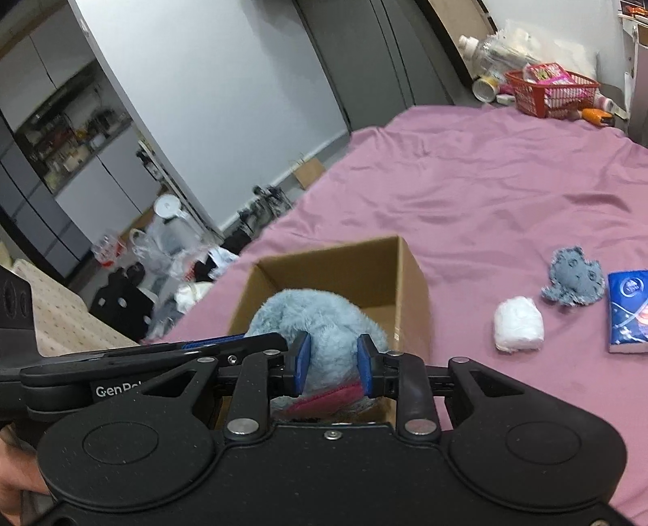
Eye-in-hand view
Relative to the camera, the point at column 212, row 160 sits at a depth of 1179 millimetres.
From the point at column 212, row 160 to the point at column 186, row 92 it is 329 millimetres.
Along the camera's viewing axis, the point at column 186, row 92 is 974 millimetres out.
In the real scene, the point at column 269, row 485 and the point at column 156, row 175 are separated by 1598 millimetres, point to point.
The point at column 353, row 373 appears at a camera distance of 127 millimetres.
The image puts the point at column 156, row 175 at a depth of 1285 millimetres.
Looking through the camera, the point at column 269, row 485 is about 41 millimetres away.
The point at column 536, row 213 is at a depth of 286 millimetres.
